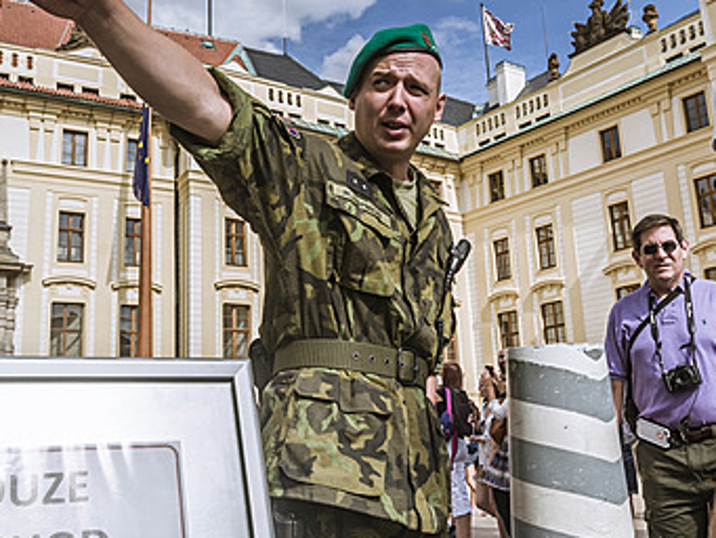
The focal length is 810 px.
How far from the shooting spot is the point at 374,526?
72.0 inches

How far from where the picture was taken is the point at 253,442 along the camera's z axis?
3.62 ft

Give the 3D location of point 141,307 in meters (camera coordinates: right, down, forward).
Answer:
(-5.01, 0.88, 19.59)

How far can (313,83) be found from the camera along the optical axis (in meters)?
35.1

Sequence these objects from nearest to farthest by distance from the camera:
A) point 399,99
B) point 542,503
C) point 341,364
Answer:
point 341,364
point 399,99
point 542,503

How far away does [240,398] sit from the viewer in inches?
44.2

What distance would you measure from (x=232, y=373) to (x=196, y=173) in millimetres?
25328

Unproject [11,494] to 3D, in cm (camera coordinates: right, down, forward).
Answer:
(-40, 26, 99)

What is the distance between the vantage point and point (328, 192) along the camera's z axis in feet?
6.61

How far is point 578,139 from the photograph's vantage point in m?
26.9

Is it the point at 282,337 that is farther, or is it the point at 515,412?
the point at 515,412

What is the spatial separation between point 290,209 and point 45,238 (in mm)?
24786

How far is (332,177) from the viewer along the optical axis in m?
2.06

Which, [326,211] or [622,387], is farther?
[622,387]

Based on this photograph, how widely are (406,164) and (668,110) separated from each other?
23837 millimetres

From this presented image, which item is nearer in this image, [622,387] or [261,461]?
[261,461]

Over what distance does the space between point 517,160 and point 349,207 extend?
92.3ft

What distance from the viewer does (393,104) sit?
7.48 ft

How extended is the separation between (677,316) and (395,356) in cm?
240

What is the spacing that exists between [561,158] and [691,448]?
81.9 feet

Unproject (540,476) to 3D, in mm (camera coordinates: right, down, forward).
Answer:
(623, 701, 2745)

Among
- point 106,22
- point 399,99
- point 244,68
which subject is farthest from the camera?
point 244,68

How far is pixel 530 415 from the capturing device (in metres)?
2.81
